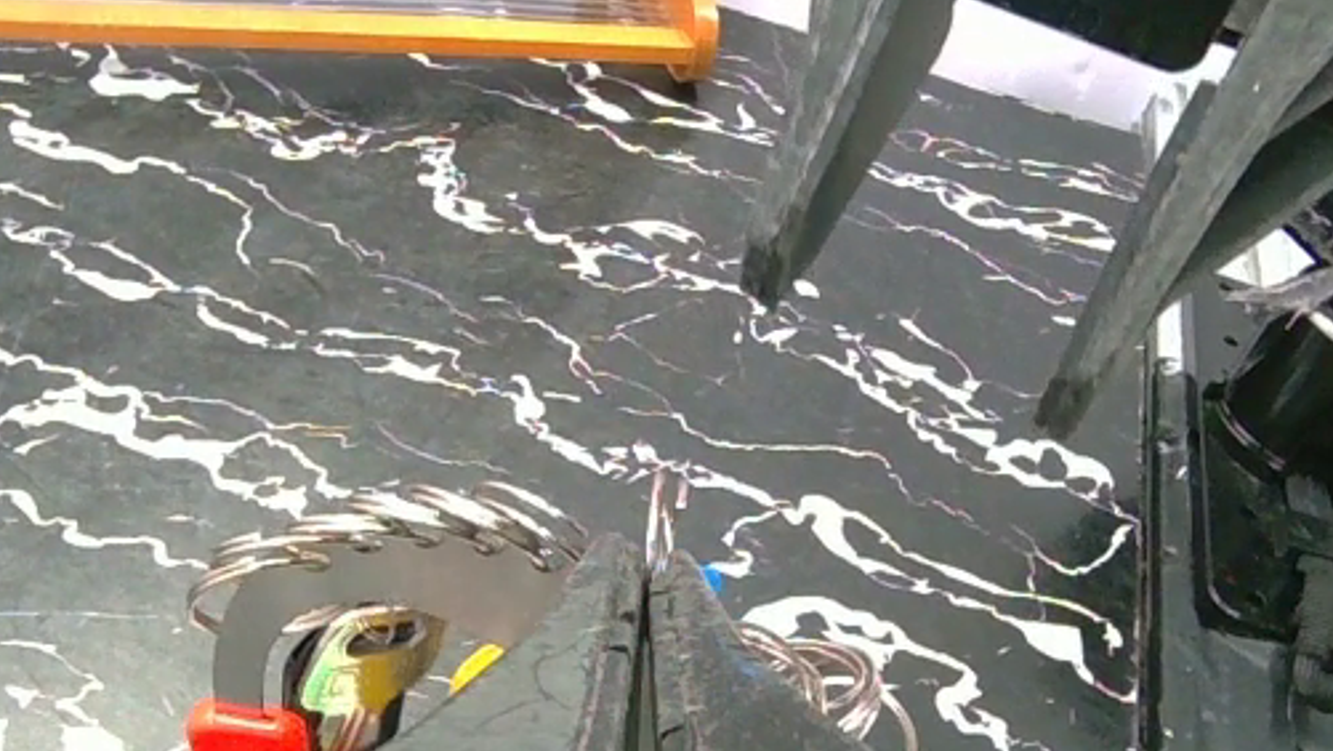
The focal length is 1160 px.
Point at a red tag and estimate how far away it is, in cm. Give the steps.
Pixel: (240, 733)
Opposite edges: (187, 731), (307, 731)
Apparent span = 307 - 187 = 120 px
Real span ~ 1.7 cm
Distance from the camera = focal length * real span / apparent span = 1160 * 1.7 / 120 = 16.4 cm
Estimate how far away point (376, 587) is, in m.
0.16
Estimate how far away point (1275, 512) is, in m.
0.39
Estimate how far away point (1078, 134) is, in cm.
58.1
